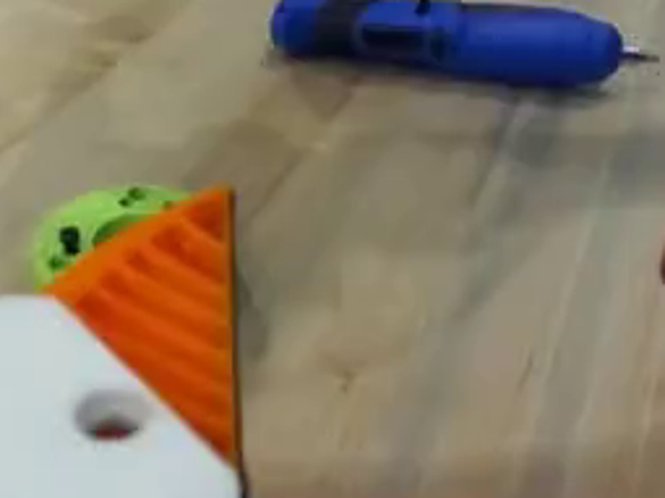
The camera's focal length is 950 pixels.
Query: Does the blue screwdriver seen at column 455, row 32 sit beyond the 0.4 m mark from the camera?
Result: Yes
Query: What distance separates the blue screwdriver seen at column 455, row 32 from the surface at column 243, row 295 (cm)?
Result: Best guess: 22.8 cm.
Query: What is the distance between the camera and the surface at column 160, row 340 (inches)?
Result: I'd estimate 6.2 in.
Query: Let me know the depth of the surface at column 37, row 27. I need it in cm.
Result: About 58.2 cm.
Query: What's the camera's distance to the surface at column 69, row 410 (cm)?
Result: The surface at column 69, row 410 sits about 13.5 cm away.
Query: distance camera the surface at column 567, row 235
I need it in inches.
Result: That's 18.8 in.
